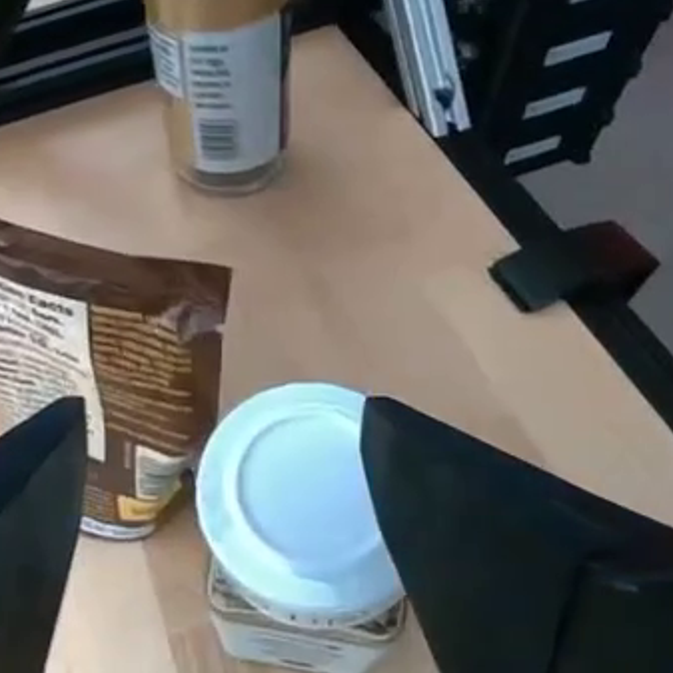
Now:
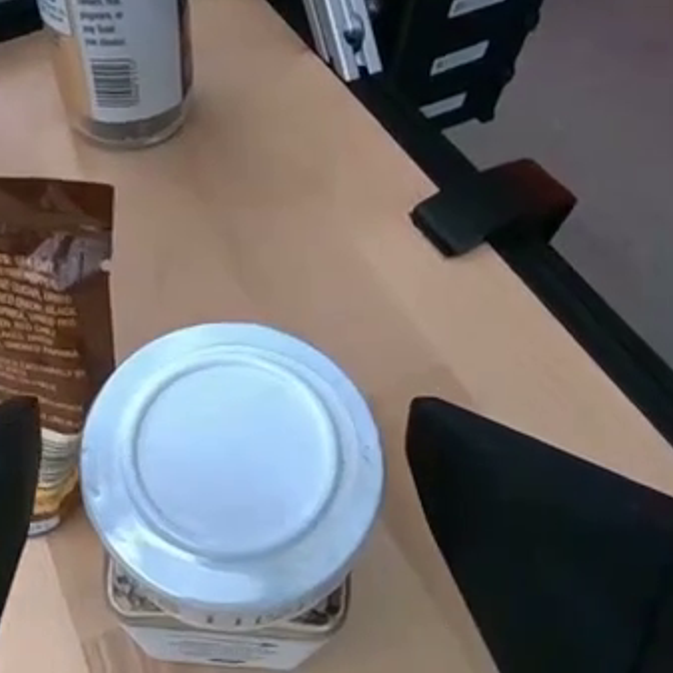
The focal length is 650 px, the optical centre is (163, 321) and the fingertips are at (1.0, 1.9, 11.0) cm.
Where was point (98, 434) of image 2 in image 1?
[212, 462]
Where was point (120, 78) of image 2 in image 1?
[224, 136]
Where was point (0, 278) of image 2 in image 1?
[132, 331]
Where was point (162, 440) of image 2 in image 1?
[262, 472]
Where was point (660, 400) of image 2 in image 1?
out of view
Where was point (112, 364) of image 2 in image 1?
[218, 405]
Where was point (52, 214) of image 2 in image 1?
[181, 287]
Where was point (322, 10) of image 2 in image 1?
[414, 69]
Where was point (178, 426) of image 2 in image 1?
[275, 462]
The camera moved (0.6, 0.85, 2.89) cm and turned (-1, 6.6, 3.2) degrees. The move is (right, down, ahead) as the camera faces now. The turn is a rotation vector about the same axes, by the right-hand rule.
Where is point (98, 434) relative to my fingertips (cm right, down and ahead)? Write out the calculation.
Same point in image 1: (212, 462)
Lens distortion: small
With the camera's turn undone = (212, 462) rotated by (1, -6.6, -3.2) degrees = (144, 449)
Disparity in x = 144 - 98 = 46 px
Pixels from centre = 144 - 163 = -19 px
Depth = (focal length * move right - pixels from centre * move ahead) / disparity = (650 * 0.6 - (-19) * 2.89) / 46 = (390 - (-54.91)) / 46 = 444.91 / 46 = 9.7 cm
Right of the camera = (x - centre x) * depth / focal length = (98 - 163) * 9.7 / 650 = -1.0 cm
Down from the camera = (y - centre y) * depth / focal length = (434 - 321) * 9.7 / 650 = 1.7 cm
From the fingertips = (right, down, depth) - fingertips = (-1.0, 1.7, 9.7) - (1.0, 1.9, 11.0) = (-2.0, -0.2, -1.3) cm
Is that point where the fingertips would close? yes
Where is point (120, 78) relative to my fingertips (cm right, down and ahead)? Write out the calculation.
Same point in image 1: (224, 136)
Lens distortion: small
With the camera's turn undone = (224, 136) rotated by (1, -6.6, -3.2) degrees = (138, 123)
Disparity in y = 123 - 78 = 45 px
Pixels from centre = 123 - 321 = -198 px
Depth = (focal length * move down - pixels from centre * move ahead) / disparity = (650 * 0.85 - (-198) * 2.89) / 45 = (552.5 - (-572.22)) / 45 = 1124.72 / 45 = 25.0 cm
Right of the camera = (x - centre x) * depth / focal length = (120 - 163) * 25.0 / 650 = -1.7 cm
Down from the camera = (y - centre y) * depth / focal length = (78 - 321) * 25.0 / 650 = -9.3 cm
From the fingertips = (right, down, depth) - fingertips = (-1.7, -9.3, 25.0) - (1.0, 1.9, 11.0) = (-2.7, -11.2, 14.0) cm
Is that point where the fingertips would close? no
